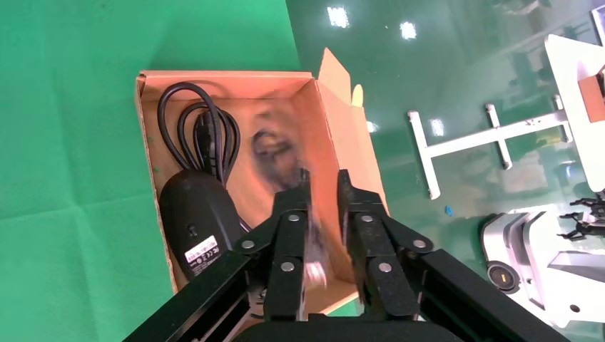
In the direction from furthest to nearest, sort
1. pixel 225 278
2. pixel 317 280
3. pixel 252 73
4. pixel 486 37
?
pixel 486 37
pixel 317 280
pixel 252 73
pixel 225 278

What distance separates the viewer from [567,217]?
1824 mm

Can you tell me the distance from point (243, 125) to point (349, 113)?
0.528ft

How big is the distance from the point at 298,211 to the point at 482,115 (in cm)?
225.1

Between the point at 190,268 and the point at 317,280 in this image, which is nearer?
the point at 190,268

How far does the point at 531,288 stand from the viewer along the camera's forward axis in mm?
1726

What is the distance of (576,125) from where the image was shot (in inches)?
41.04

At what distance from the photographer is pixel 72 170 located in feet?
0.821

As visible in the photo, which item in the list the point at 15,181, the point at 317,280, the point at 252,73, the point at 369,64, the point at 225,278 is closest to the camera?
the point at 225,278

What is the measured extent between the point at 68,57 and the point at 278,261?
0.956 feet

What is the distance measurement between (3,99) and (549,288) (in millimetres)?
2258

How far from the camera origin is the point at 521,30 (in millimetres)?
2345

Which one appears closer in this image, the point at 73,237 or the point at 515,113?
the point at 73,237

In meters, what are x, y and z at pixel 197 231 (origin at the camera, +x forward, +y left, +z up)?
(0.248, 0.085, -0.045)

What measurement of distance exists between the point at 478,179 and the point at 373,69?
99.9 cm

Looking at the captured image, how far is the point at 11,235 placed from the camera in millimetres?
222

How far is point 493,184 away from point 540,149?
711 mm

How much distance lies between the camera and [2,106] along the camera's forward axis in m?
0.234

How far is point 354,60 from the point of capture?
148.1 cm

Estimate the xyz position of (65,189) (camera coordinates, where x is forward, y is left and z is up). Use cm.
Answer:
(24.5, 19.0, -1.2)

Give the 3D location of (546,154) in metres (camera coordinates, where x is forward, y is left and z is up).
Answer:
(2.355, -1.852, 0.155)

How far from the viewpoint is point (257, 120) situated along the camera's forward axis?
35.4cm

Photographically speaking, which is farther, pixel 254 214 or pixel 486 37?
pixel 486 37
